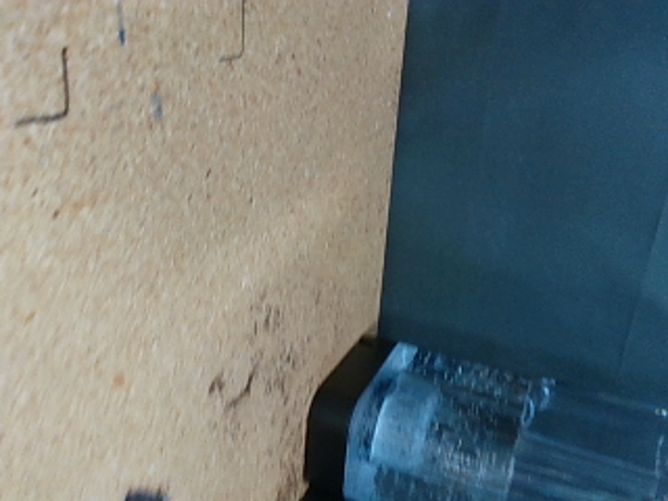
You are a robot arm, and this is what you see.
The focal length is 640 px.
### Is the gap between the camera and the dark panel at pixel (543, 168) smaller than 250 millimetres? If it isn't there, say "not visible".
nope

### What's the depth of the spot at (414, 241) in this frame? Roughly is fine.
518 millimetres

### How far away from the viewer does the spot at (136, 483) sit? Roughly is fine.
258 millimetres

